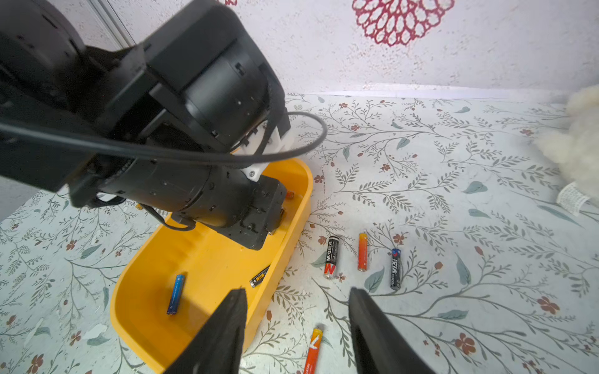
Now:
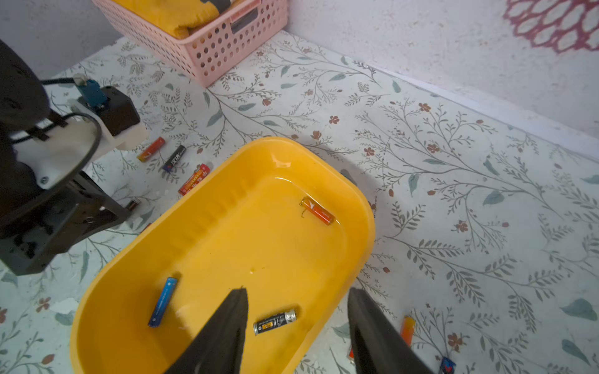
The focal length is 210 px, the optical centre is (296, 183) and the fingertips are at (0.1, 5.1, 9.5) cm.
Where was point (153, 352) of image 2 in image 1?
[176, 330]
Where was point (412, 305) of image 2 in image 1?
[364, 227]
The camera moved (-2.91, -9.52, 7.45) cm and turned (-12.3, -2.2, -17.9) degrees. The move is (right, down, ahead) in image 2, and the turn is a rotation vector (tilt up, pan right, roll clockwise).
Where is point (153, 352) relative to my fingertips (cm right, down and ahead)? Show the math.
Match in image 1: (176, 330)
Lens distortion: small
Corrected for the turn = (176, 330) rotated by (12.3, 2.2, 17.9) degrees = (169, 233)
Disparity in y = 233 - 352 = -119 px
Pixels from centre = 233 - 183 = 50 px
Depth = (focal length × move down - pixels from centre × move ahead) / disparity = (210 × (-9.52) - 50 × 7.45) / (-119) = (-1999.2 - 372.5) / (-119) = -2371.7 / (-119) = 19.9 cm
Right of the camera ≈ -13.6 cm
Down from the camera ≈ 15.1 cm
From the fingertips = (right, down, depth) - fingertips = (-13.6, 15.1, 19.9) - (0.1, 5.1, 9.5) = (-13.7, 10.0, 10.4) cm
Between the fingers? no
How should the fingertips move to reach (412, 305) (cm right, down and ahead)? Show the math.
Match in image 1: (364, 227)
Lens distortion: small
Corrected for the turn = (364, 227) rotated by (12.3, 2.2, 17.9) degrees = (361, 202)
Disparity in y = 202 - 305 = -103 px
Pixels from centre = 202 - 183 = 19 px
Depth = (focal length × move down - pixels from centre × move ahead) / disparity = (210 × (-9.52) - 19 × 7.45) / (-103) = (-1999.2 - 141.55) / (-103) = -2140.75 / (-103) = 20.8 cm
Right of the camera ≈ 11.5 cm
Down from the camera ≈ 11.4 cm
From the fingertips = (right, down, depth) - fingertips = (11.5, 11.4, 20.8) - (0.1, 5.1, 9.5) = (11.4, 6.3, 11.3) cm
Between the fingers? no
